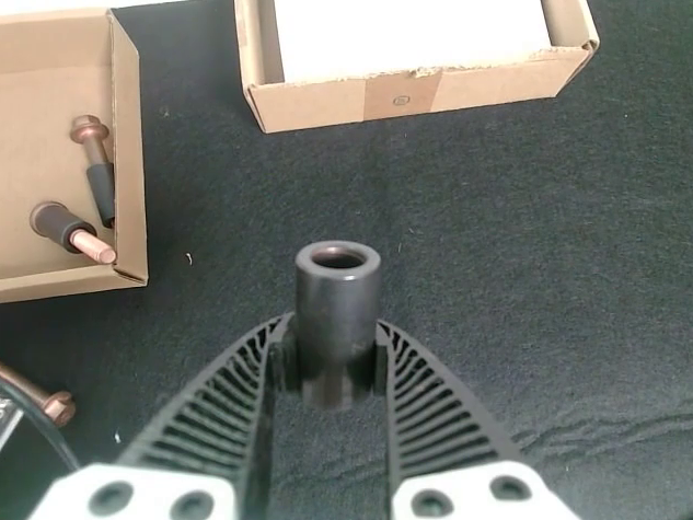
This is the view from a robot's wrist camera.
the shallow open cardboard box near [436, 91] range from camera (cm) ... 27.8
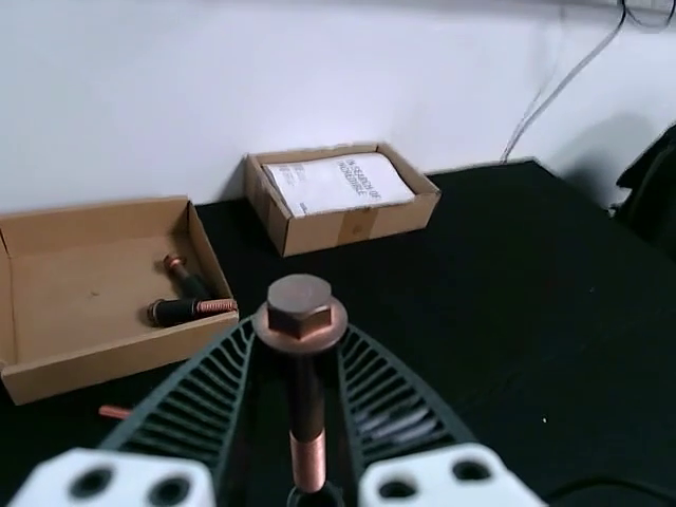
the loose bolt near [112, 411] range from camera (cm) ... 31.9
